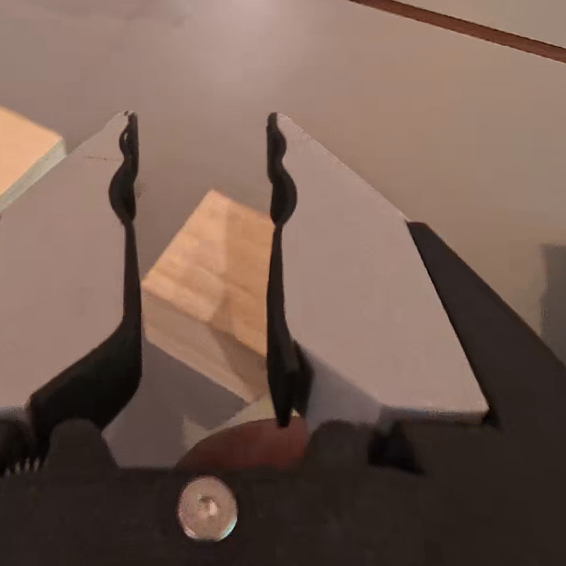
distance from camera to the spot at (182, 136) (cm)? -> 27.4cm
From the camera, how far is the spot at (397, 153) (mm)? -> 296mm
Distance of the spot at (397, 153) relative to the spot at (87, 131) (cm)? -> 18.2cm
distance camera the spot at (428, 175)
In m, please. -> 0.290m
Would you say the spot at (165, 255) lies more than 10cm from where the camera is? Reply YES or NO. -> YES
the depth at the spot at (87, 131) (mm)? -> 264mm
